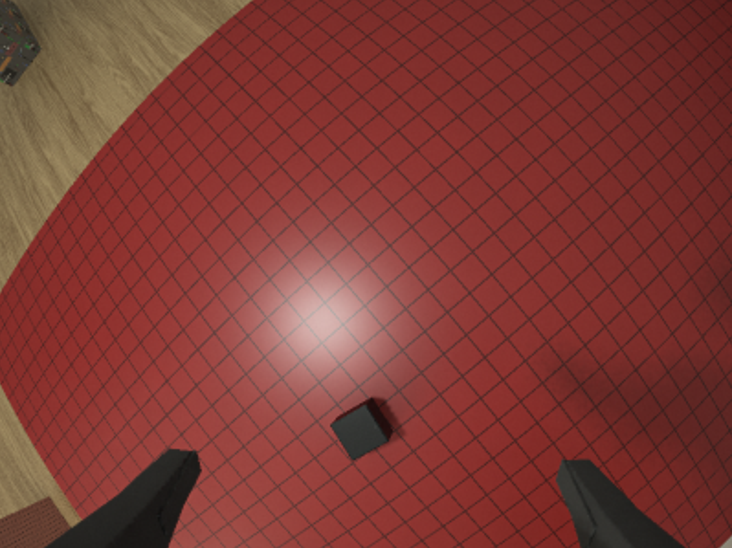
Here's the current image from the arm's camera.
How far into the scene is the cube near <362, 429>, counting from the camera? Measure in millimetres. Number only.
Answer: 390
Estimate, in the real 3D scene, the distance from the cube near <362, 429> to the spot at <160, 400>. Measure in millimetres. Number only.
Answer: 247
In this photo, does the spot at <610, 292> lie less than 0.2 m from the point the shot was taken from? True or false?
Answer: false
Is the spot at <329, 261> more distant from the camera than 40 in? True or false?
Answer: false
